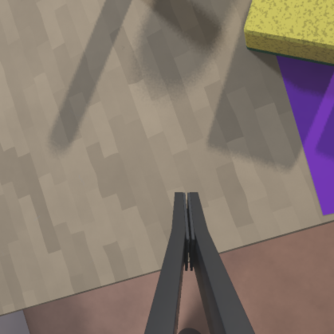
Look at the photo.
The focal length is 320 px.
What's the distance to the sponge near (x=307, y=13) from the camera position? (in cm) 22.0 cm.
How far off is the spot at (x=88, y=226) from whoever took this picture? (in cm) 32.1 cm.
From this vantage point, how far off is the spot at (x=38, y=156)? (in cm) 33.6 cm.
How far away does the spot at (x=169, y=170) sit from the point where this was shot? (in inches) 11.6 in.
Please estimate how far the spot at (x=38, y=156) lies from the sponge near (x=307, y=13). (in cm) 27.7 cm.
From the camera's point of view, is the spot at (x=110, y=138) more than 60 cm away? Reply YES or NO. NO.
